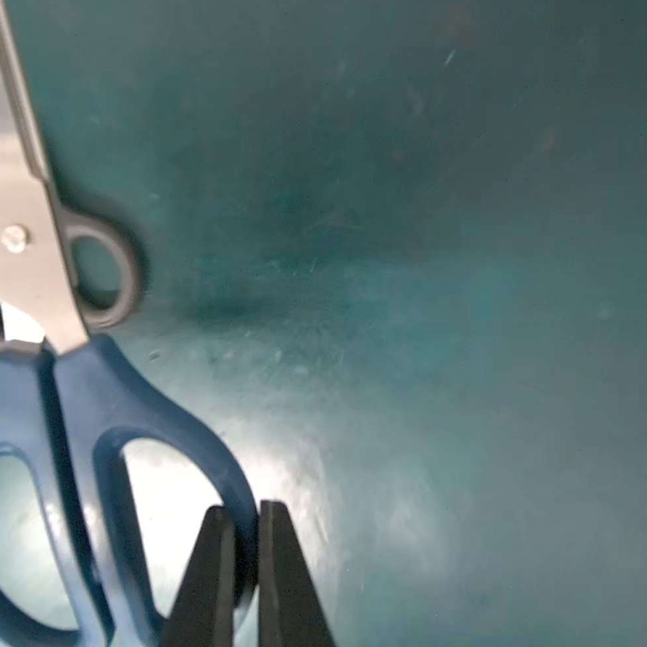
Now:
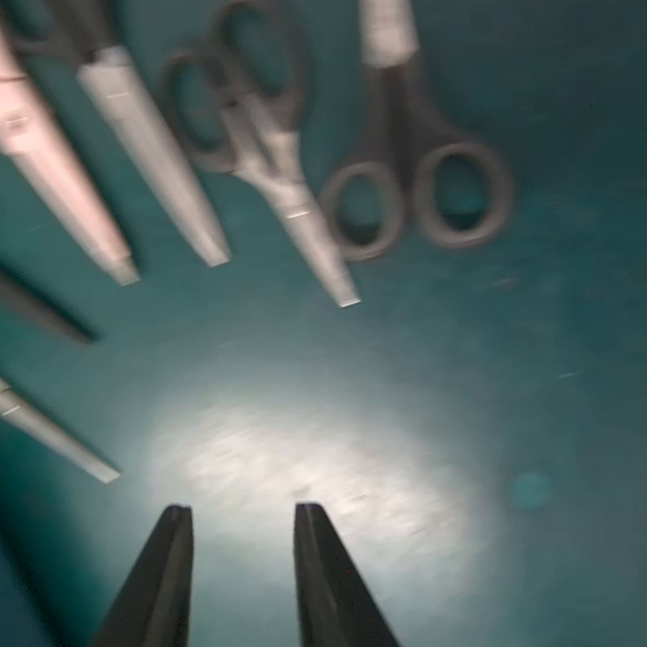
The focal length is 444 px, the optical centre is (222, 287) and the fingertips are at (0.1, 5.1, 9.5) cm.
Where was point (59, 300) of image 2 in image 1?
out of view
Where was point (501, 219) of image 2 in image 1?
[132, 298]
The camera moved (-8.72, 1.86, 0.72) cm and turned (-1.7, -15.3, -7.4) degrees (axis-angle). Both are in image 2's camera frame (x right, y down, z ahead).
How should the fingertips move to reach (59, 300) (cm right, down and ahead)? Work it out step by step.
Same point in image 1: out of view, so can't triangulate
Depth ≈ 23.5 cm
Right of the camera = (x − centre x) × depth / focal length = (59 − 222) × 23.5 / 444 = -8.6 cm
Down from the camera = (y − centre y) × depth / focal length = (300 − 287) × 23.5 / 444 = 0.7 cm
From the fingertips = (right, down, depth) − fingertips = (-8.6, 0.7, 23.5) − (0.1, 5.1, 9.5) = (-8.7, -4.4, 14.0) cm
Would closing now pinch that exact spot? no
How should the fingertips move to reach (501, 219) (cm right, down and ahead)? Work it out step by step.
Same point in image 1: (132, 298)
Lens distortion: small
With the camera's turn undone = (132, 298) rotated by (1.7, 15.3, 7.4) degrees = (252, 281)
Shift in x = 252 − 501 = -249 px
Pixels from centre = 252 − 222 = 30 px
Depth = (focal length × move right − pixels from centre × move ahead) / shift = (444 × (-8.72) − 30 × 0.72) / (-249) = (-3871.68 − 21.6) / (-249) = -3893.28 / (-249) = 15.6 cm
Right of the camera ≈ 9.8 cm
Down from the camera ≈ -2.2 cm
From the fingertips = (right, down, depth) − fingertips = (9.8, -2.2, 15.6) − (0.1, 5.1, 9.5) = (9.7, -7.3, 6.1) cm
Would closing now pinch that exact spot? no
